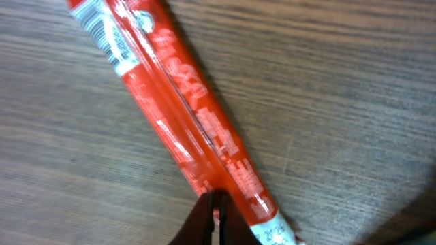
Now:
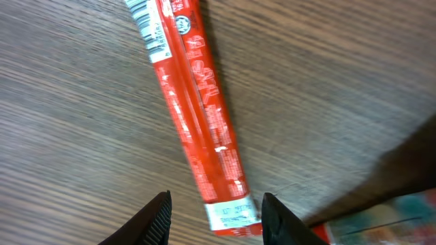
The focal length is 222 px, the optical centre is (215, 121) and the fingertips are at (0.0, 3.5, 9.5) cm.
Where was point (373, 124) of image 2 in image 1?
[418, 117]
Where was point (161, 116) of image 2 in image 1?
[149, 148]
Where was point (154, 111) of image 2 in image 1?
[139, 143]
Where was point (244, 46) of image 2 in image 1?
[229, 49]
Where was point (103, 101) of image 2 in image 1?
[83, 140]
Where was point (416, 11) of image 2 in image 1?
out of view
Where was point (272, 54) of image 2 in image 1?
[265, 52]
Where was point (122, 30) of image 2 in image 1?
[87, 59]
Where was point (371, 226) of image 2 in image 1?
out of view
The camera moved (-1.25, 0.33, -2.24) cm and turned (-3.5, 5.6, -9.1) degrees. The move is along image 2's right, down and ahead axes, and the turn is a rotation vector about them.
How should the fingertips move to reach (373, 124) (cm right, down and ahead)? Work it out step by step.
Same point in image 1: (418, 117)
Lens distortion: small
Without the rotation = (418, 117) rotated by (3.5, -5.6, 9.1) degrees = (380, 132)
Disparity in y = 132 − 124 = 8 px, too small to triangulate
Depth ≈ 11.9 cm
Right of the camera = (x − centre x) × depth ÷ focal length = (373 − 215) × 11.9 ÷ 222 = 8.5 cm
Down from the camera = (y − centre y) × depth ÷ focal length = (124 − 121) × 11.9 ÷ 222 = 0.2 cm
From the fingertips = (right, down, depth) − fingertips = (8.5, 0.2, 11.9) − (0.0, 3.5, 9.5) = (8.5, -3.3, 2.4) cm
Between the fingers? no
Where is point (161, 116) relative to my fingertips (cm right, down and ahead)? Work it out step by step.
Same point in image 1: (149, 148)
Lens distortion: small
Without the rotation = (149, 148) rotated by (3.5, -5.6, 9.1) degrees = (122, 122)
Disparity in x = 122 − 161 = -39 px
Pixels from centre = 122 − 215 = -93 px
Depth = (focal length × move right − pixels from centre × move ahead) ÷ disparity = (222 × (-1.25) − (-93) × (-2.24)) ÷ (-39) = (-277.5 − 208.32) ÷ (-39) = -485.82 ÷ (-39) = 12.5 cm
Right of the camera = (x − centre x) × depth ÷ focal length = (161 − 215) × 12.5 ÷ 222 = -3.0 cm
Down from the camera = (y − centre y) × depth ÷ focal length = (116 − 121) × 12.5 ÷ 222 = -0.3 cm
From the fingertips = (right, down, depth) − fingertips = (-3.0, -0.3, 12.5) − (0.0, 3.5, 9.5) = (-3.0, -3.8, 3.0) cm
Between the fingers? no
